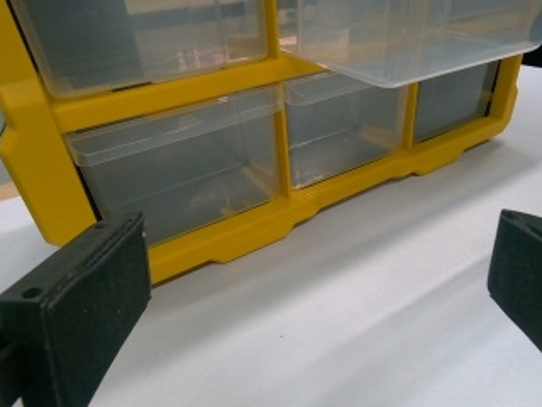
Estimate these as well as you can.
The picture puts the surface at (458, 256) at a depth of 9 in.
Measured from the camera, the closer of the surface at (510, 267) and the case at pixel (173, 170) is the surface at (510, 267).
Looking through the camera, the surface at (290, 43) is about 8 in away.
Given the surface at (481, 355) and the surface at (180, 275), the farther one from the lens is the surface at (180, 275).
